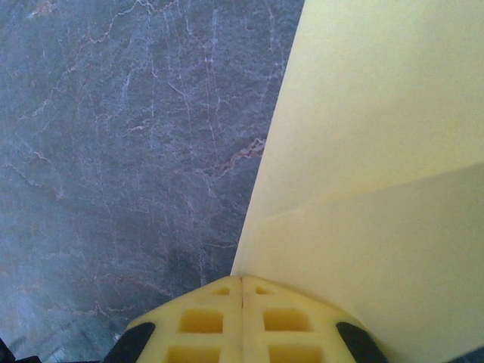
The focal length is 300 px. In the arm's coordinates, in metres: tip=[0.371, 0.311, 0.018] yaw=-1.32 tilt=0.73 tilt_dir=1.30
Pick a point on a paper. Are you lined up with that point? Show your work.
Paper: at (378, 190)
Spot straight below the gripper: (246, 290)
Error right in the picture ≈ 0.038 m
Error up in the picture ≈ 0.036 m
Picture right, in the arm's axes = (cos(yaw), sin(yaw)) = (cos(-1.32), sin(-1.32)) = (0.248, -0.969)
Picture up, in the arm's axes = (-sin(yaw), cos(yaw)) = (0.969, 0.248)
Move = error right * picture right + error up * picture up = 0.038 * (0.248, -0.969) + 0.036 * (0.969, 0.248) = (0.044, -0.028) m
Goal = tip + move = (0.371, 0.311) + (0.044, -0.028) = (0.415, 0.283) m
Distance to move = sqrt(0.044^2 + (-0.028)^2) = 0.052 m
Lined up (within 0.02 m)? 0.052 >= 0.02, so no
